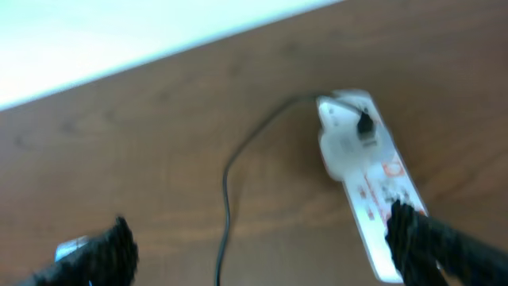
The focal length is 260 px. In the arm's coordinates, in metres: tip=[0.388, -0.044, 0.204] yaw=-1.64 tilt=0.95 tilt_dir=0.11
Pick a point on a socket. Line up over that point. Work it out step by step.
Socket: pixel (373, 198)
Going straight down, the gripper lands at: (298, 267)
Error right in the picture ≈ 0.083 m
Error up in the picture ≈ 0.062 m
Picture right, in the arm's axes = (cos(yaw), sin(yaw)) = (cos(-1.64), sin(-1.64)) = (-0.069, -0.998)
Picture up, in the arm's axes = (-sin(yaw), cos(yaw)) = (0.998, -0.069)
Move = error right × picture right + error up × picture up = 0.083 × (-0.069, -0.998) + 0.062 × (0.998, -0.069) = (0.056, -0.087) m
Target = tip + move = (0.388, -0.044) + (0.056, -0.087) = (0.444, -0.131) m
Length of the move = √(0.056² + (-0.087)²) = 0.103 m
Lined up before moving (within 0.02 m)? 0.103 ≥ 0.02, so no
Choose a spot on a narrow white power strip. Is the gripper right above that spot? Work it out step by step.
Narrow white power strip: pixel (365, 183)
Going straight down, the gripper lands at: (298, 267)
Error right in the picture ≈ 0.078 m
Error up in the picture ≈ 0.079 m
Picture right, in the arm's axes = (cos(yaw), sin(yaw)) = (cos(-1.64), sin(-1.64)) = (-0.069, -0.998)
Picture up, in the arm's axes = (-sin(yaw), cos(yaw)) = (0.998, -0.069)
Move = error right × picture right + error up × picture up = 0.078 × (-0.069, -0.998) + 0.079 × (0.998, -0.069) = (0.073, -0.083) m
Target = tip + move = (0.388, -0.044) + (0.073, -0.083) = (0.461, -0.127) m
Length of the move = √(0.073² + (-0.083)²) = 0.111 m
Lined up (within 0.02 m)? 0.111 ≥ 0.02, so no
